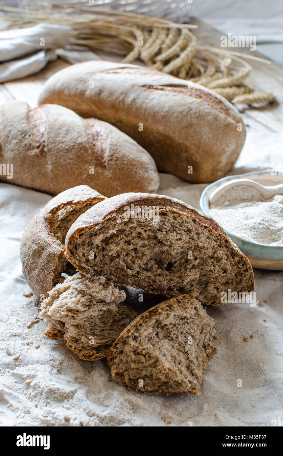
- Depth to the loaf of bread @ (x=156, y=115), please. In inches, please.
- Approx. 23.7 inches.
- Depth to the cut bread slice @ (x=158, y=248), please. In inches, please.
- Approx. 16.9 inches.
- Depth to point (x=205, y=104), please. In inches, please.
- Approx. 23.5 inches.
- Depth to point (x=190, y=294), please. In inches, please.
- Approx. 17.4 inches.
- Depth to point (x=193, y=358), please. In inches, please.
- Approx. 16.6 inches.
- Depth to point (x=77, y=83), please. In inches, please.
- Approx. 25.6 inches.
